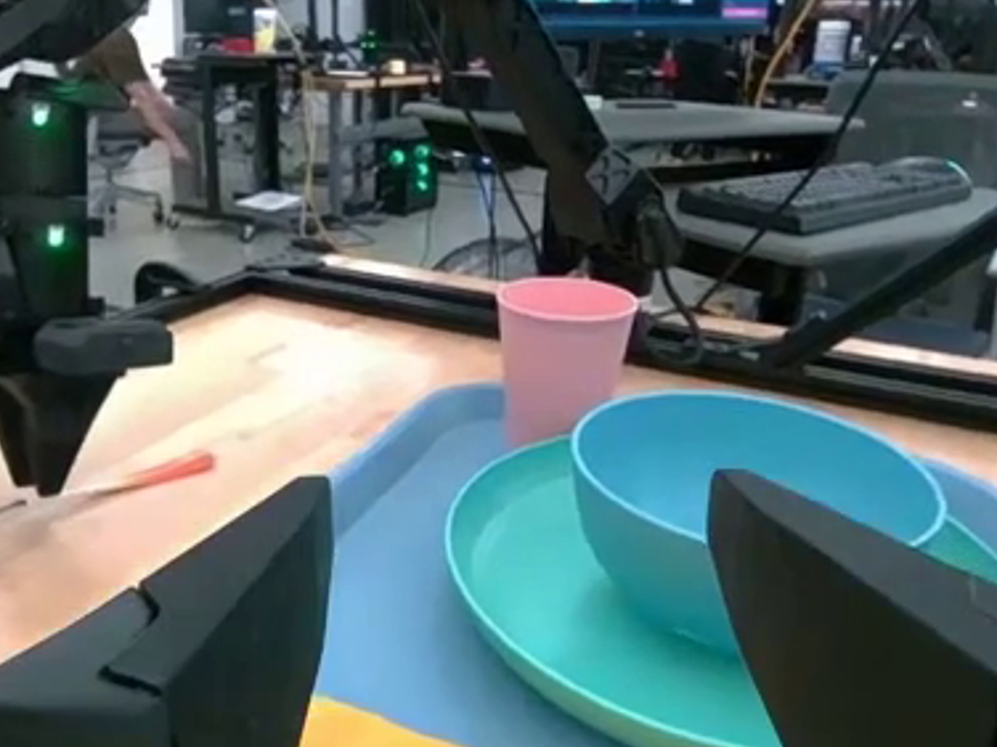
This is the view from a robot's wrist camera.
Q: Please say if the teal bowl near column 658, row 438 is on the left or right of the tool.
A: I'm going with right.
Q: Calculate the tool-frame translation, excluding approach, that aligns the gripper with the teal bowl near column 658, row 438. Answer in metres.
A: It's 0.102 metres to the right and 0.134 metres down.
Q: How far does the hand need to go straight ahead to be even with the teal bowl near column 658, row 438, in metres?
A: About 0.297 metres.
